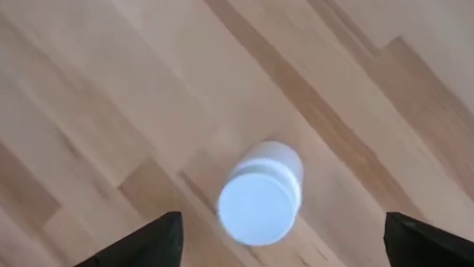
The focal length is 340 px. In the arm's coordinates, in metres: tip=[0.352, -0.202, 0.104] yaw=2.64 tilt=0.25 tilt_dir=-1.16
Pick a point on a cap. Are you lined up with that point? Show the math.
Cap: at (280, 225)
Spot straight below the gripper: (301, 185)
Error right in the picture ≈ -0.008 m
Error up in the picture ≈ -0.017 m
Picture right, in the arm's axes = (cos(yaw), sin(yaw)) = (cos(2.64), sin(2.64)) = (-0.877, 0.481)
Picture up, in the arm's axes = (-sin(yaw), cos(yaw)) = (-0.481, -0.877)
Move = error right × picture right + error up × picture up = -0.008 × (-0.877, 0.481) + (-0.017) × (-0.481, -0.877) = (0.015, 0.011) m
Goal = tip + move = (0.352, -0.202) + (0.015, 0.011) = (0.367, -0.191) m
Length of the move = √(0.015² + 0.011²) = 0.019 m
Lined up (within 0.02 m)? 0.019 < 0.02, so yes
